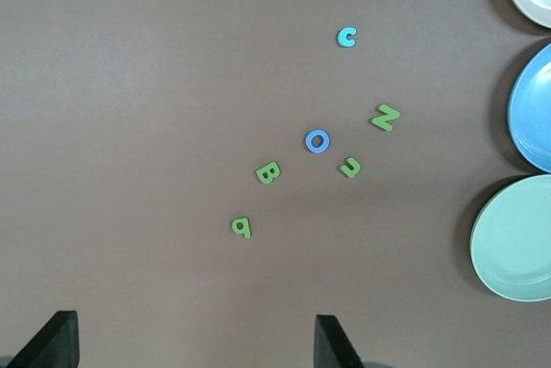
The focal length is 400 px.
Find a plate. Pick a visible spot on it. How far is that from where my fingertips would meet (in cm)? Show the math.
Where the fingertips would meet: pixel (196, 334), depth ≈ 16.4 cm
Plate: pixel (511, 239), depth ≈ 60.9 cm
Forward = object depth - fingertip depth = 60.9 - 16.4 = 44.5 cm
Right of the fingertips ≈ 45.1 cm
Down from the fingertips ≈ 2.5 cm
Total distance = √(forward² + right² + down²) = √(44.5² + 45.1² + 2.5²) = 63.4 cm
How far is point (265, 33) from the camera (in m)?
0.553
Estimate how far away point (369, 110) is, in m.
0.574
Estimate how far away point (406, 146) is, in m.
0.585
